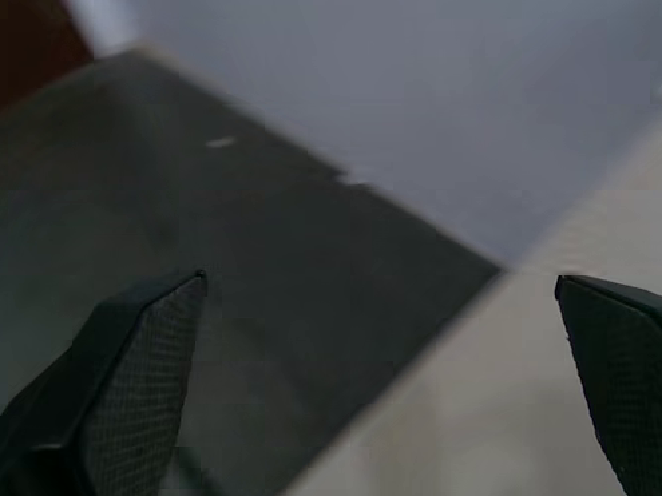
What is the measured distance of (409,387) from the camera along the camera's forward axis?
0.19m

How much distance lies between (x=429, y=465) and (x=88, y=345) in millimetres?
137

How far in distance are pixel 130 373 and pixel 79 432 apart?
12 millimetres

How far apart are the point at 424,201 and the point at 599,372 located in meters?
0.82

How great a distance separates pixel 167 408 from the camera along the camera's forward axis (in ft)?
0.28

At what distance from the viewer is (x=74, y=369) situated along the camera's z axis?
0.07m

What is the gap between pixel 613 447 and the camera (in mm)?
83

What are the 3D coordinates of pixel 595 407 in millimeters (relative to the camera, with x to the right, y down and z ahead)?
(46, 28, 89)

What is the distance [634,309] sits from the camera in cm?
7.8

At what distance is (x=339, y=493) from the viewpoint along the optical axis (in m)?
0.18

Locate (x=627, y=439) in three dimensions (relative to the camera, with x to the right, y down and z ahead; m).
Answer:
(0.046, 0.030, 0.079)

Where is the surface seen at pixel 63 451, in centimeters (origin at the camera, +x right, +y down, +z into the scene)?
(-2.9, 2.2, 5.7)

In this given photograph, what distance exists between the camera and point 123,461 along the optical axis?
0.227ft

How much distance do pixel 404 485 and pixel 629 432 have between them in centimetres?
11.1

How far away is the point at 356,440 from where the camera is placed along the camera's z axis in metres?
0.19

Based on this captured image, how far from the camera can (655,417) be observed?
7.2cm

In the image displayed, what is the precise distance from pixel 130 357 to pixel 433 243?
2.576 ft

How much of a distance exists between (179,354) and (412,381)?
122mm
